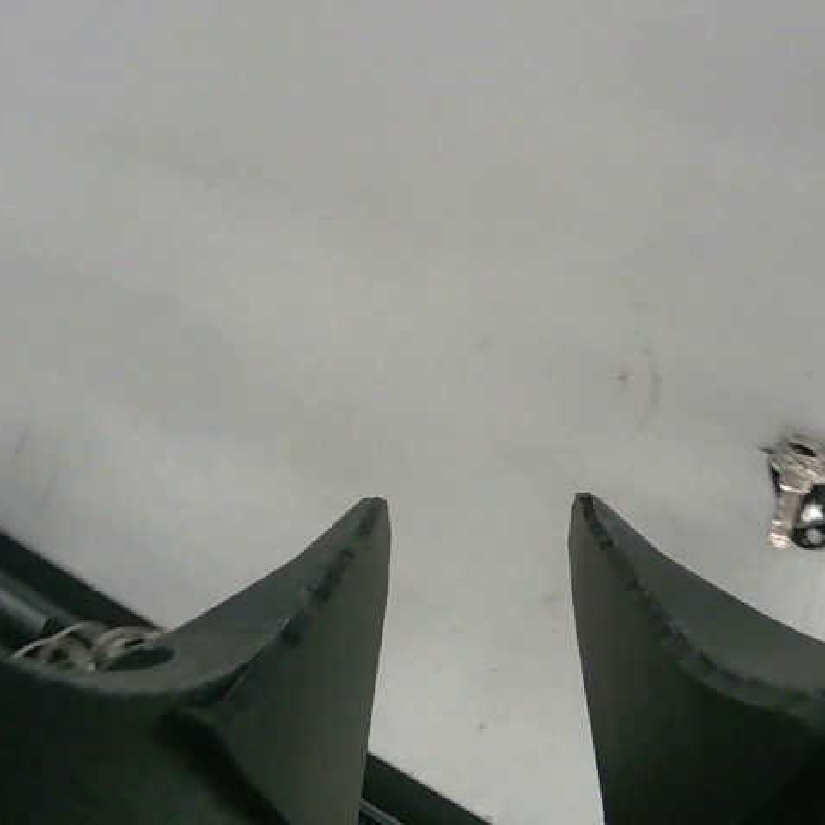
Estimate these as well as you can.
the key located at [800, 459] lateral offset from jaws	Right 14.4 centimeters.
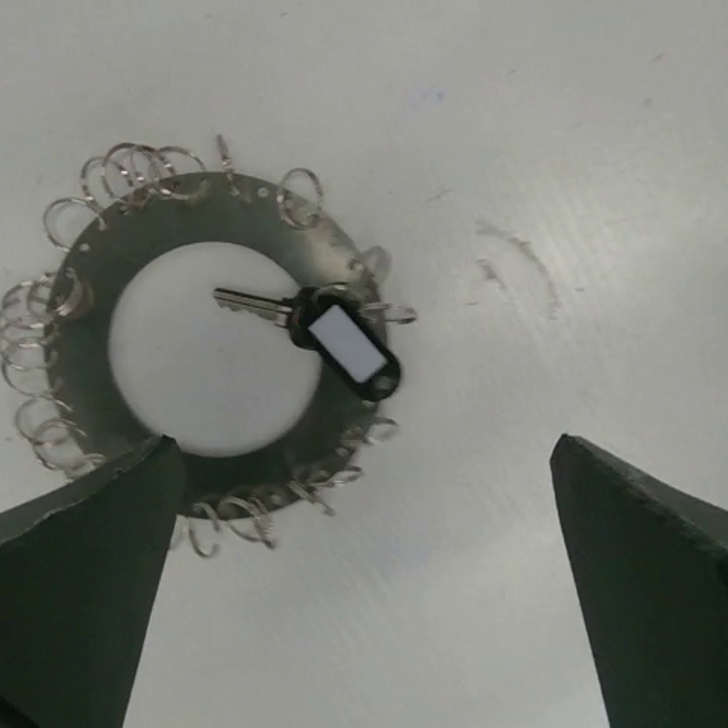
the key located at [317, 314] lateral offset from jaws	Left 2.2 centimeters.
